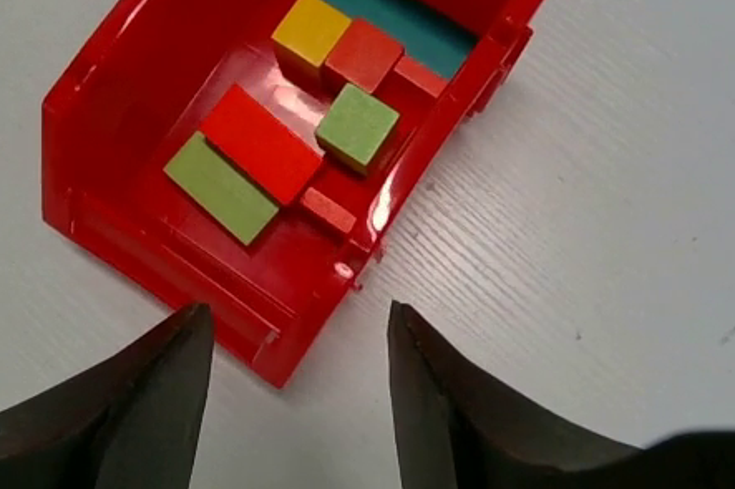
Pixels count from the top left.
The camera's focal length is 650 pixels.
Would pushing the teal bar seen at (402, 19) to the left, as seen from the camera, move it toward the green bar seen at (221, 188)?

yes

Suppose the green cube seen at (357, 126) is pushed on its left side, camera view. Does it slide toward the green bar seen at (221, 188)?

no

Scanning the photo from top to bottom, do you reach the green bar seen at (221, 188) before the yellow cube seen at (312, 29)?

no

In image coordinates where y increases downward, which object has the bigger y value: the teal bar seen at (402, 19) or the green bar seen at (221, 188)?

the green bar

